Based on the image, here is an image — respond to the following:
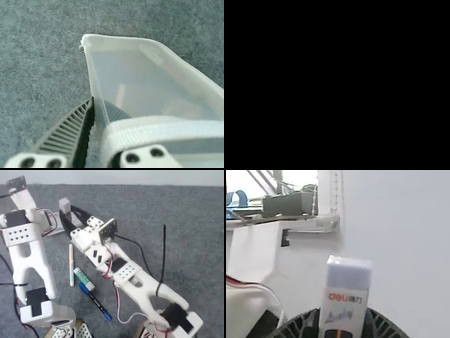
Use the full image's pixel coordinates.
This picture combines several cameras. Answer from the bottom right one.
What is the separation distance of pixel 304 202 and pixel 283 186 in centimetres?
39.0

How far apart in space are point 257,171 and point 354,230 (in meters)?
1.028

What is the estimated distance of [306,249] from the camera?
2.212 ft

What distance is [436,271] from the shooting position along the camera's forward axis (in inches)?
17.31

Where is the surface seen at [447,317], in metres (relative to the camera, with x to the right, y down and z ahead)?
(0.159, 0.092, 0.436)

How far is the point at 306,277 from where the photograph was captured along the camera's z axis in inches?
27.05

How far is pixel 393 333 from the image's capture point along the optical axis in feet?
0.351

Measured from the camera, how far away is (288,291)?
74.8 centimetres

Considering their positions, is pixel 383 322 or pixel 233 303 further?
pixel 233 303

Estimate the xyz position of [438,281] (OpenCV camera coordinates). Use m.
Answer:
(0.147, 0.040, 0.439)

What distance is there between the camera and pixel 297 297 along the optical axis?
71.9 cm

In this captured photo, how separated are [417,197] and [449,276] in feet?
0.414

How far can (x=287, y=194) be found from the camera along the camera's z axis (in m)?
0.717

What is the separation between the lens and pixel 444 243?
0.425 meters

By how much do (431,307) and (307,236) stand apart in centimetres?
32.0

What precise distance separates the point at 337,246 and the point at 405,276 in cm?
16.8

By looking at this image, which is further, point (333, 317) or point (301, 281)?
point (301, 281)

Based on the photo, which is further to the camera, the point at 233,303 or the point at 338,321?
the point at 233,303

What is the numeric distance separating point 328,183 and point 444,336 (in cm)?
35.1

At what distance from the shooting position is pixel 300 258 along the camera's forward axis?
0.696 m

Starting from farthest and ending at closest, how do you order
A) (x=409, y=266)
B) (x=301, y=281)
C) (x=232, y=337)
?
(x=301, y=281) → (x=409, y=266) → (x=232, y=337)

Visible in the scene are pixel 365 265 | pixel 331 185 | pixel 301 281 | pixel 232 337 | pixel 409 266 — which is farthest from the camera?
pixel 301 281

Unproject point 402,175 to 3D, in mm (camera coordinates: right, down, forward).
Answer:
(99, -121, 468)
